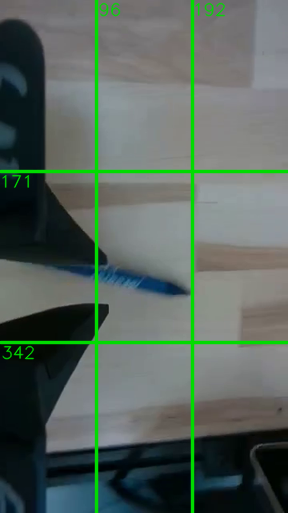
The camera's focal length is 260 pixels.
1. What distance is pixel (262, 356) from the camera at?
about 5.6 in
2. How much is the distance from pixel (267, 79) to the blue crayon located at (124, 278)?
about 4.5 in
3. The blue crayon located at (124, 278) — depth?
about 4.9 in
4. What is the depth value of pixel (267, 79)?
about 4.7 in
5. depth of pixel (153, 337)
about 5.3 in
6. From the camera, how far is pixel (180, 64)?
about 4.5 in
